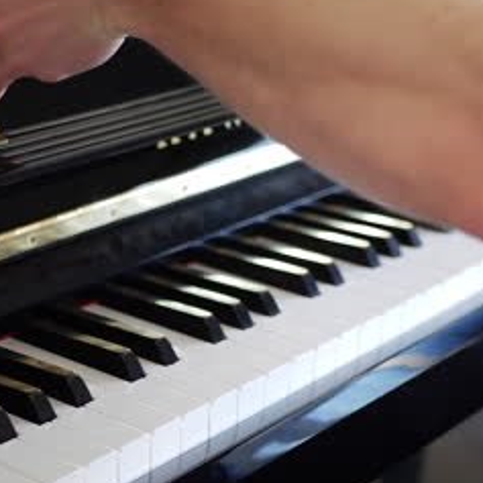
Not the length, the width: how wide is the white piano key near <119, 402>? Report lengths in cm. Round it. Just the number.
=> 3
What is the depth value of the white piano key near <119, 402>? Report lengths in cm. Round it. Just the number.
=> 103
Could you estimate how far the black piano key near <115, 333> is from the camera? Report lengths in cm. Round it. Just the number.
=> 110
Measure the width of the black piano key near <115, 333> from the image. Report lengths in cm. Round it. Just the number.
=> 1
